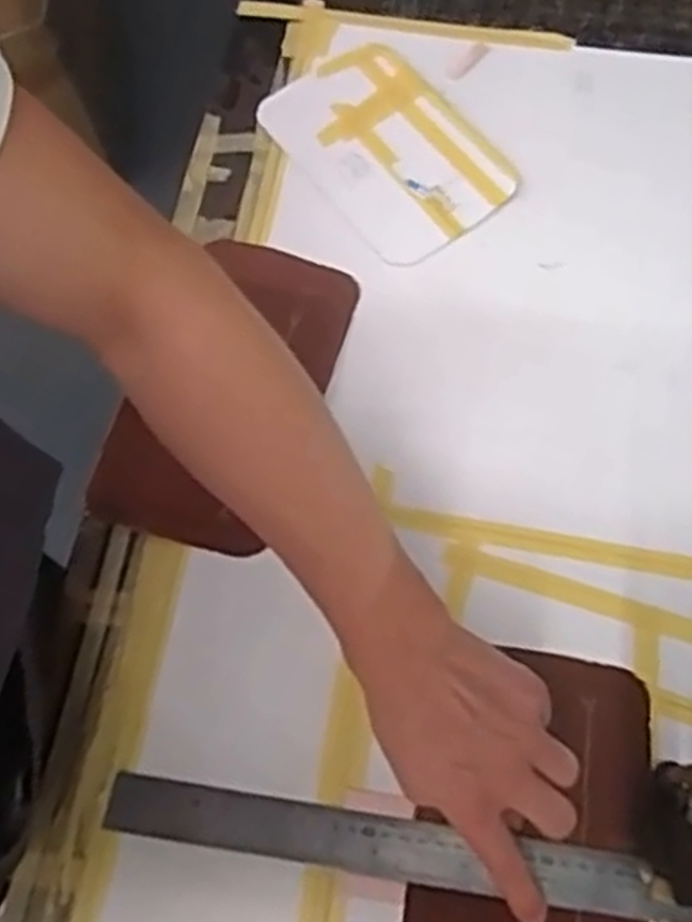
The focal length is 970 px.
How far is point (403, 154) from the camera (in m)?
0.778
